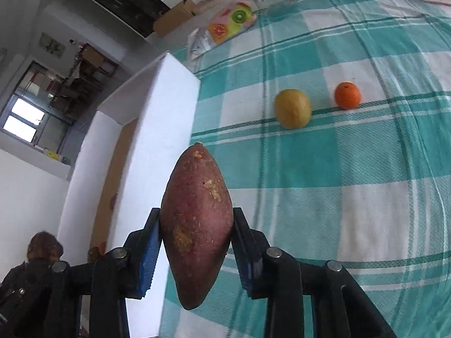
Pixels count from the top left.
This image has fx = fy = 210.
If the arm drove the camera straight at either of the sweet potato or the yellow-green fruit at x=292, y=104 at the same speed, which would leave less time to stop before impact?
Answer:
the sweet potato
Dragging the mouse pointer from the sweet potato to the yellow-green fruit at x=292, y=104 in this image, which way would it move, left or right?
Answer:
right
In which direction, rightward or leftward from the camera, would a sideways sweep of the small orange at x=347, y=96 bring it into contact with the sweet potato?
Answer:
leftward
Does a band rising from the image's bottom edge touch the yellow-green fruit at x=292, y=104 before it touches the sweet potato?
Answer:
no
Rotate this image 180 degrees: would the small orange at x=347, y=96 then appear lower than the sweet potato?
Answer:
yes
